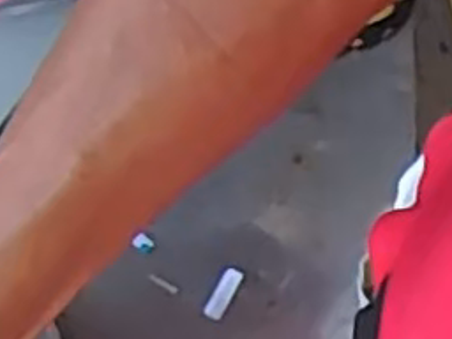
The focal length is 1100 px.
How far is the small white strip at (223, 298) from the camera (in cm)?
51.4
